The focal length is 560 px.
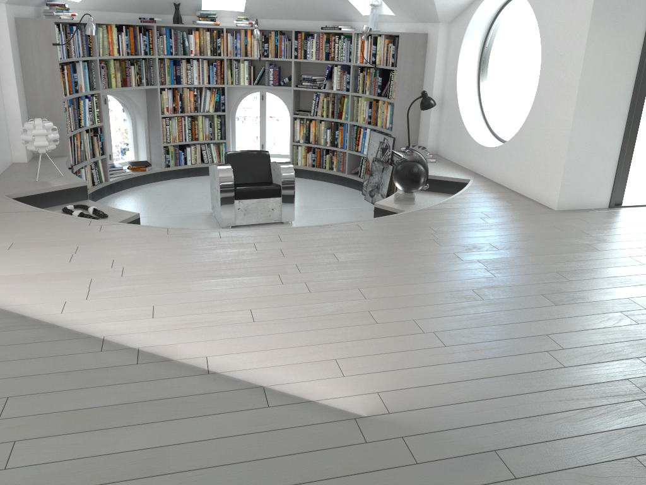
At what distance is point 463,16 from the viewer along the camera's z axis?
5.94 metres

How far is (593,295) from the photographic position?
312 cm

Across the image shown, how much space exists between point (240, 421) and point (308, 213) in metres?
4.68

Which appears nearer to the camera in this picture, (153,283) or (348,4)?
(153,283)

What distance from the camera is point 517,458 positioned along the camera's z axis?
6.19ft

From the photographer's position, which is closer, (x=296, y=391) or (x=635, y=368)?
(x=296, y=391)

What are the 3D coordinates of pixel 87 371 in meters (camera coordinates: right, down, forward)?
(-0.96, 0.59, 2.27)

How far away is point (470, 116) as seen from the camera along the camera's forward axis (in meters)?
6.11

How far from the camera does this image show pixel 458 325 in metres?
2.74

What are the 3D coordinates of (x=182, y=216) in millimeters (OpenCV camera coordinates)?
(-1590, -107, 6334)

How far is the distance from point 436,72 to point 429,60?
216 millimetres

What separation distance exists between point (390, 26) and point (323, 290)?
5042mm

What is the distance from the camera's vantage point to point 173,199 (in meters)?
6.92

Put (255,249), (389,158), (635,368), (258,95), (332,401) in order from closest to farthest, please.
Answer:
(332,401) < (635,368) < (255,249) < (389,158) < (258,95)

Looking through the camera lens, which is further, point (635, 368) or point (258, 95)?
point (258, 95)

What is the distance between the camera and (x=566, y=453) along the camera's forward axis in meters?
1.92

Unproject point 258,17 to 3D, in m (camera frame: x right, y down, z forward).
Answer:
(-0.91, -2.92, 7.84)

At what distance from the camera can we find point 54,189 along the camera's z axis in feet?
15.8

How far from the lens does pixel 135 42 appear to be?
6993mm

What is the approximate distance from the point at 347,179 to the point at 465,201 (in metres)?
3.10

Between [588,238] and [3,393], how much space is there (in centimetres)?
369

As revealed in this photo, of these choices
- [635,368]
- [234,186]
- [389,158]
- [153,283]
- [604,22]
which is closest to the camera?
[635,368]

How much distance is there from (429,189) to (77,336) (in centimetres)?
399
